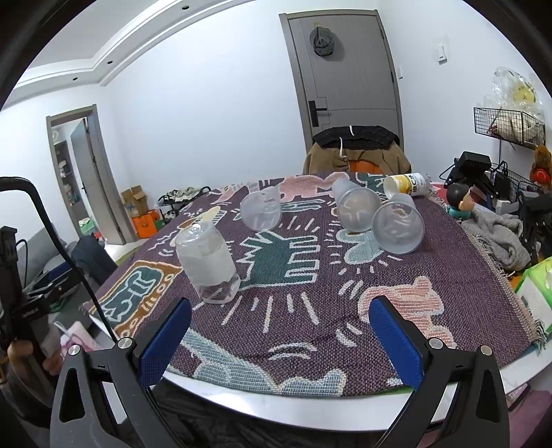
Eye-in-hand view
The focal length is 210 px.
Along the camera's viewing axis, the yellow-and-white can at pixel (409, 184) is 0.448 m out.
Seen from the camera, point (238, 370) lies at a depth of 0.192 m.
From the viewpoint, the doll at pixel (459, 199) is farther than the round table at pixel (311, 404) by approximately 0.160 m.
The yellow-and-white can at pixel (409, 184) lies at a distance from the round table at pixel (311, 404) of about 0.508 m.
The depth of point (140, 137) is 1.953 m.
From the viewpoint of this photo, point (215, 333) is 0.243 m away.
